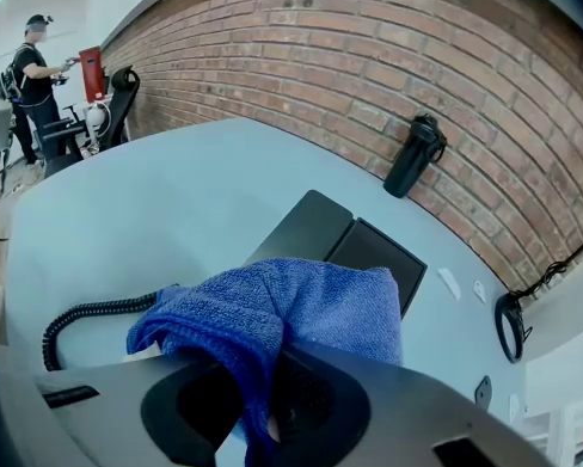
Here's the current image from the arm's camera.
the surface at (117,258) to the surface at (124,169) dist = 25 cm
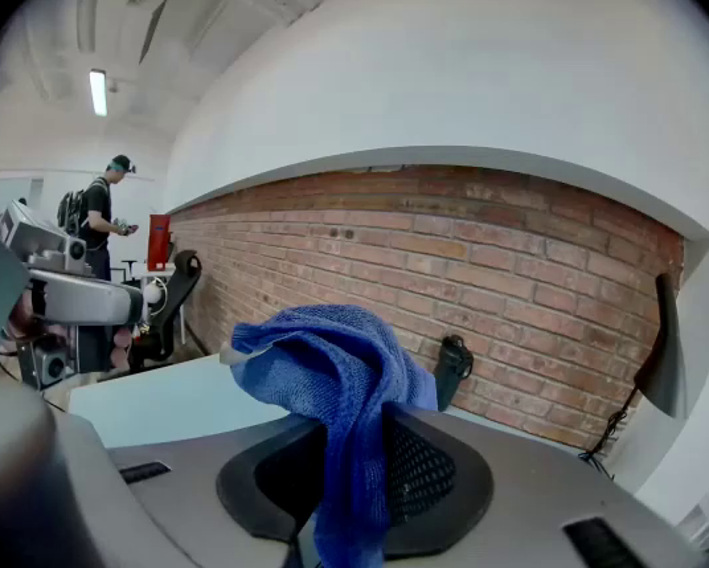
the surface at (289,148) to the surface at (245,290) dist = 79 cm
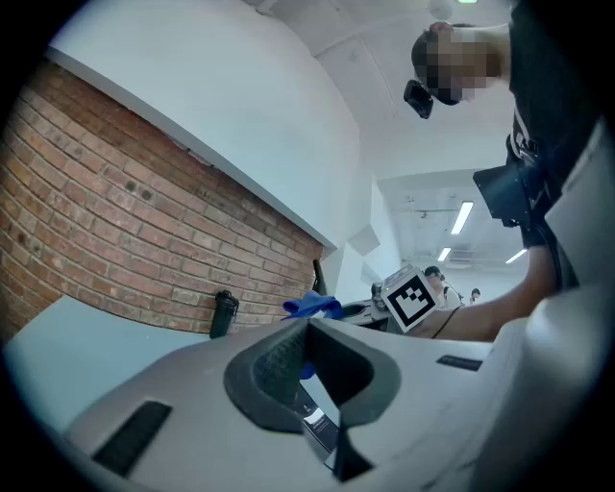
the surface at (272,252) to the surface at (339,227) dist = 55 cm
